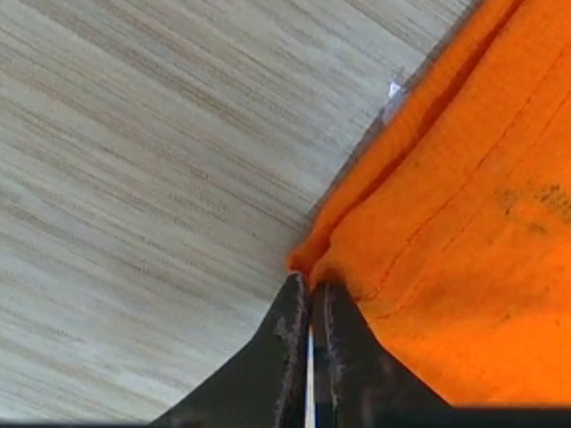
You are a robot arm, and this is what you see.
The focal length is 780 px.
Q: Taking depth into account, what's the distance between the spot at pixel (22, 0) and the spot at pixel (54, 248)?
A: 4.4 cm
Q: Taking depth into account, what's the distance between the spot at pixel (413, 381) and the spot at pixel (199, 318)?
A: 6.5 cm
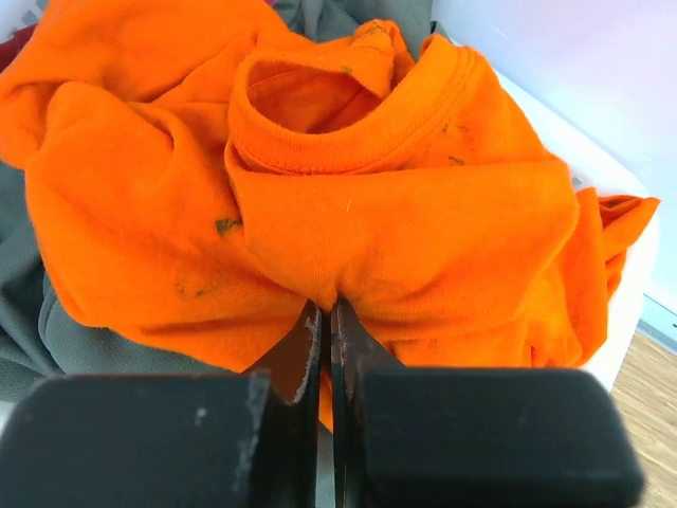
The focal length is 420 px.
Q: Taking depth into account, what's the distance between the spot at pixel (306, 373) and the spot at pixel (282, 65)?
A: 9.3 cm
Q: Taking depth into account, what's the distance between the spot at pixel (331, 61) and the spot at pixel (165, 282)?
A: 8.5 cm
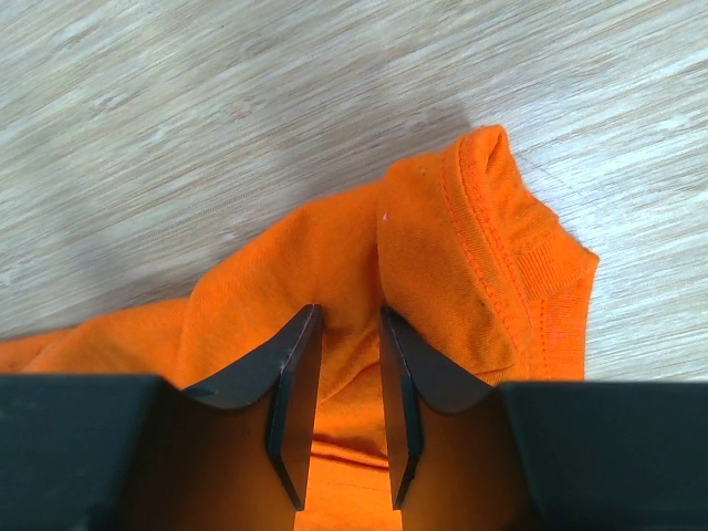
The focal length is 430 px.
Q: Taking depth into account, what's the distance between the spot at pixel (393, 264) and the spot at pixel (354, 257)?
A: 1.7 cm
Q: Taking depth into account, what's the distance between the spot at pixel (55, 115) and the spot at pixel (80, 308)?
A: 7.4 cm
